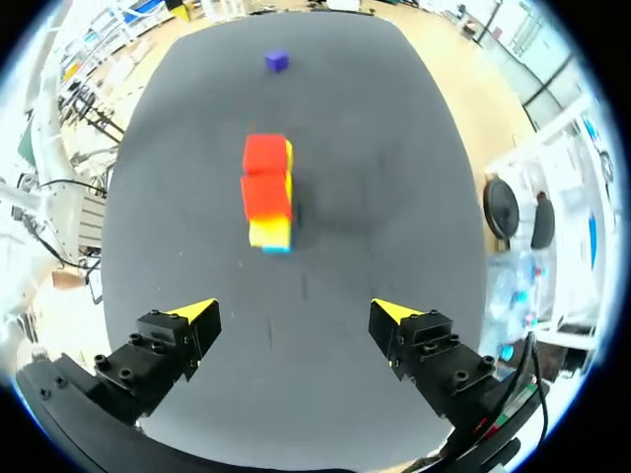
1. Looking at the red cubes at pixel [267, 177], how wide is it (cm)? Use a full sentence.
Width-wise, the red cubes at pixel [267, 177] comes in at 3.2 centimeters.
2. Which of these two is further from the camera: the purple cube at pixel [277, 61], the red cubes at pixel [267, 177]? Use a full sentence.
For the purple cube at pixel [277, 61] versus the red cubes at pixel [267, 177], the deeper object is the purple cube.
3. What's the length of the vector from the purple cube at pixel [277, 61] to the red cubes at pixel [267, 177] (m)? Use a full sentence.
Measured in 3D, the distance from the purple cube at pixel [277, 61] to the red cubes at pixel [267, 177] is 0.291 meters.
